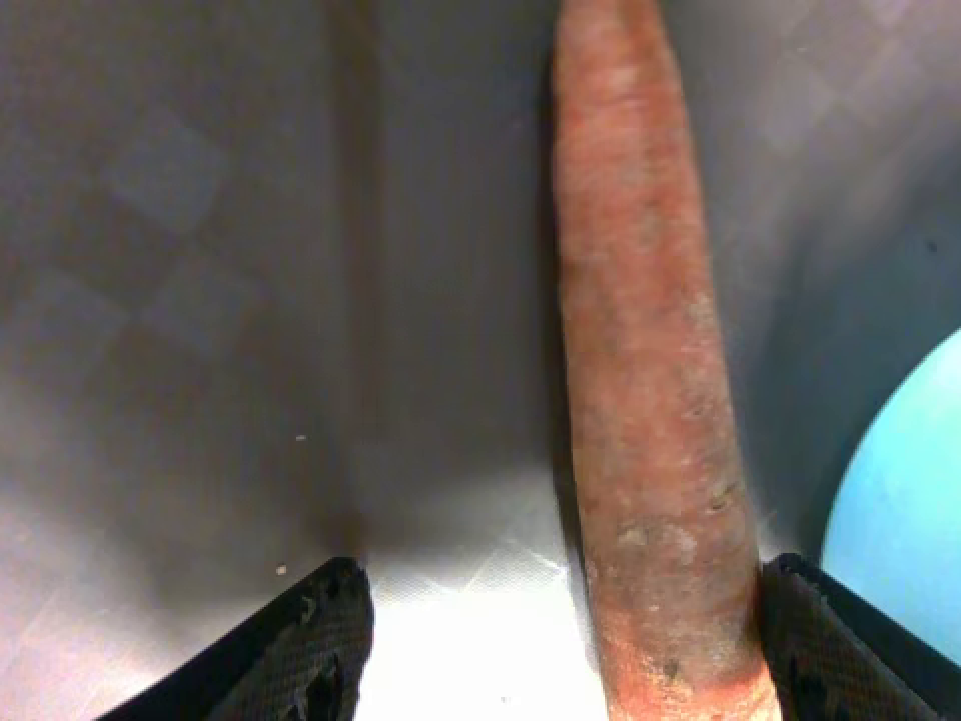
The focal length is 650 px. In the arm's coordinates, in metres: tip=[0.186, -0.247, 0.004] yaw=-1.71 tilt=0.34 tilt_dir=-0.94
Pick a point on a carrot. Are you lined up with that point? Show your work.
Carrot: pixel (665, 513)
Going straight down, the gripper lands at: (533, 550)
Offset right in the picture ≈ 0.015 m
Offset up in the picture ≈ 0.013 m
Picture right, in the arm's axes = (cos(yaw), sin(yaw)) = (cos(-1.71), sin(-1.71)) = (-0.139, -0.990)
Picture up, in the arm's axes = (-sin(yaw), cos(yaw)) = (0.990, -0.139)
Move = offset right × picture right + offset up × picture up = 0.015 × (-0.139, -0.990) + 0.013 × (0.990, -0.139) = (0.011, -0.017) m
New position = tip + move = (0.186, -0.247) + (0.011, -0.017) = (0.197, -0.264) m
Distance to move = √(0.011² + (-0.017)²) = 0.02025 m
Lined up (within 0.02 m)? 0.02025 ≥ 0.02, so no
